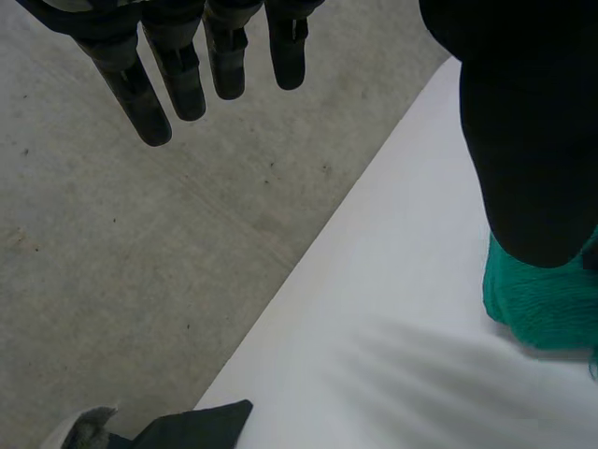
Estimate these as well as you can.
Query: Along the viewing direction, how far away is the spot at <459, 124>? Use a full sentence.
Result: The spot at <459, 124> has a depth from the camera of 57.1 centimetres.
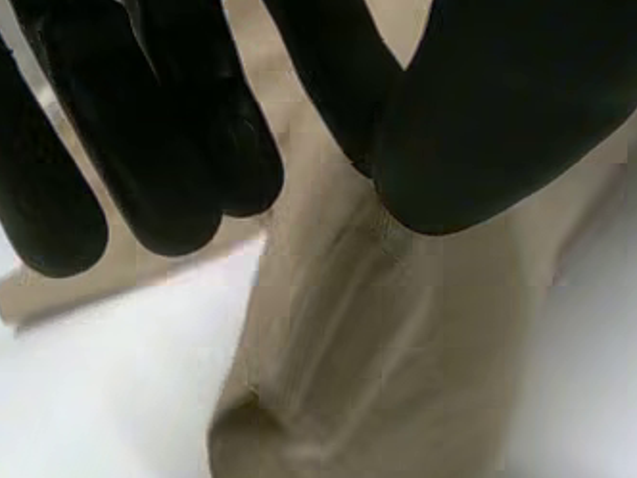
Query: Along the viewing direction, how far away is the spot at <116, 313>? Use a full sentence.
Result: The spot at <116, 313> has a depth from the camera of 37.8 centimetres.
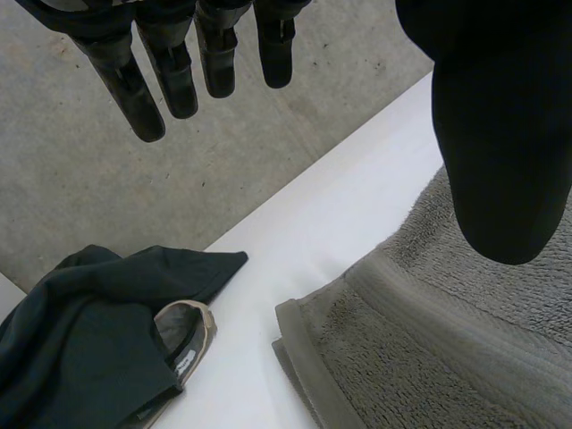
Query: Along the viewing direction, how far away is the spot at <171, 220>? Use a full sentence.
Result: The spot at <171, 220> has a depth from the camera of 65.6 centimetres.
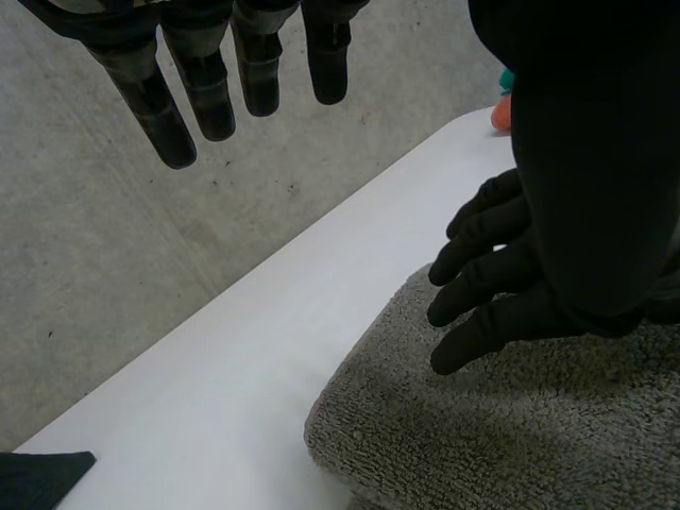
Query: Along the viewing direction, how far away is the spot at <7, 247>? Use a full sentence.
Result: The spot at <7, 247> has a depth from the camera of 53.1 centimetres.
